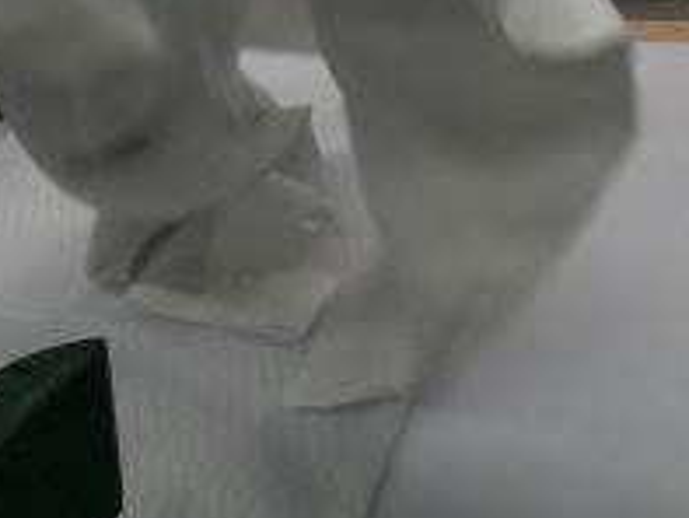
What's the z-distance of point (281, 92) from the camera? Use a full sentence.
In camera coordinates, point (281, 92) has a depth of 429 mm.
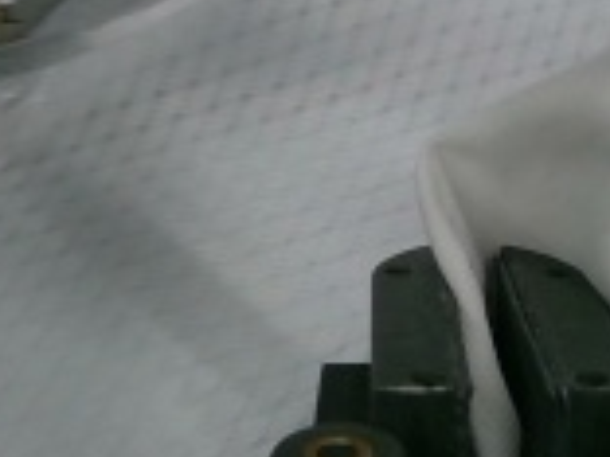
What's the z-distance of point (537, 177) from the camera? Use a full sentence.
In camera coordinates, point (537, 177) has a depth of 93 mm.
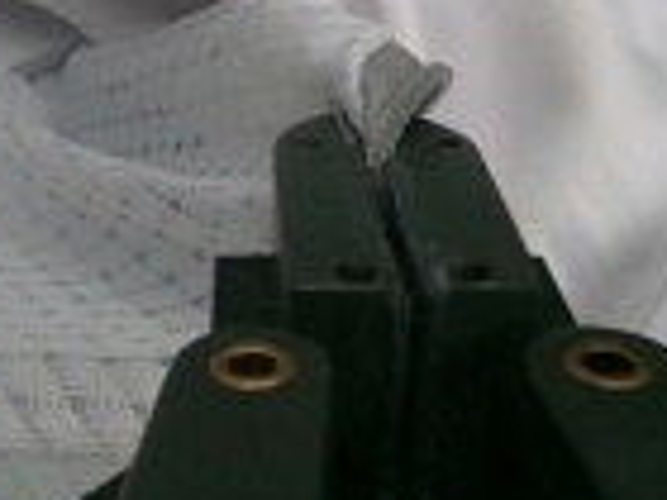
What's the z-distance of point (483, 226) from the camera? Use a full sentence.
In camera coordinates, point (483, 226) has a depth of 86 mm.
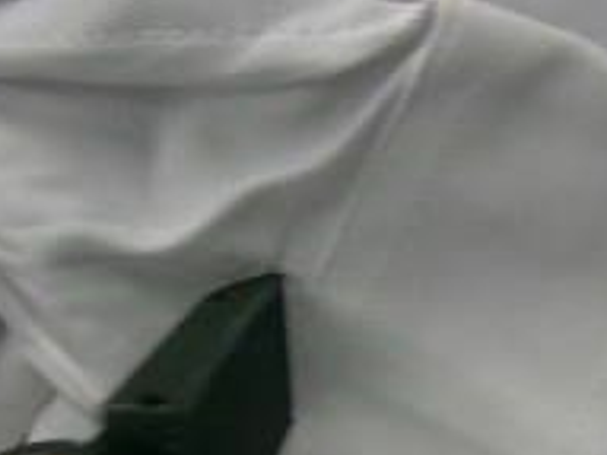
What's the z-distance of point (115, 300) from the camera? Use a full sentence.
In camera coordinates, point (115, 300) has a depth of 101 mm.
